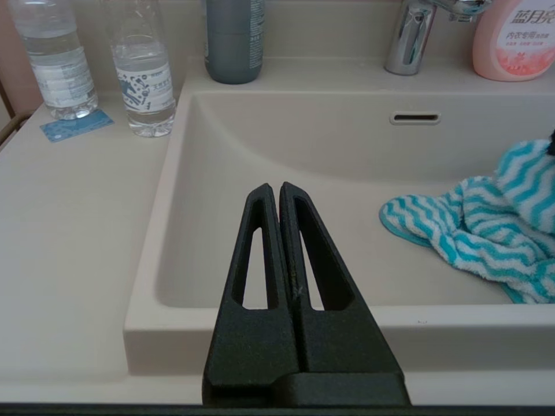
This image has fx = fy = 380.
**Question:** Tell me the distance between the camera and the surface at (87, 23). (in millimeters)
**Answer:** It's 508 millimetres away.

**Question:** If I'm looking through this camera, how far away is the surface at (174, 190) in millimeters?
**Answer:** Its depth is about 309 millimetres.

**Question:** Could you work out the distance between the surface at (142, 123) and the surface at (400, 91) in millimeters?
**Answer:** Just about 340 millimetres.

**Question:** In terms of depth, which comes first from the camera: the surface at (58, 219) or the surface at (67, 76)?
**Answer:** Pretty sure it's the surface at (58, 219).

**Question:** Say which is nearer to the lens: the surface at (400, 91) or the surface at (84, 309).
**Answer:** The surface at (84, 309), I think.

